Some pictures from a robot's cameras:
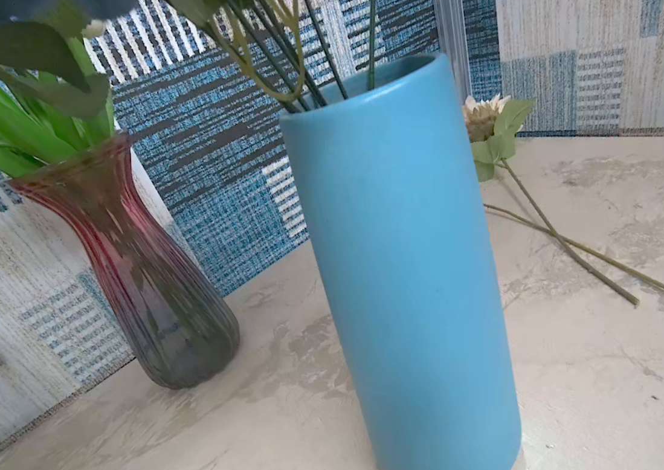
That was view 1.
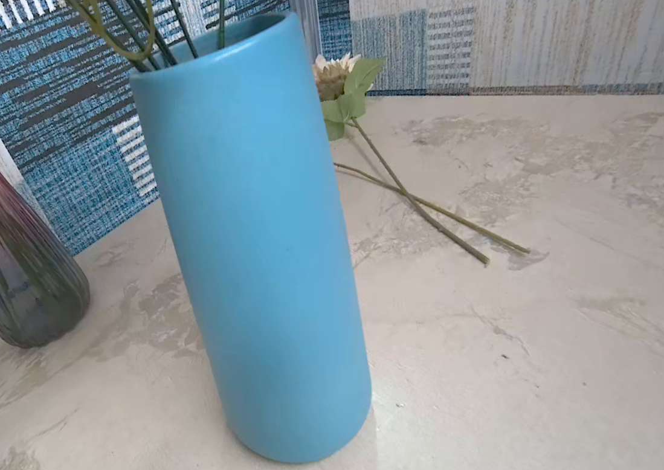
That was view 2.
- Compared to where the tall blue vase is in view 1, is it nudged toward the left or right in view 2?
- left
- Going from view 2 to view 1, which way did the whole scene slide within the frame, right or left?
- right
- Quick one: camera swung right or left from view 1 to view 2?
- right
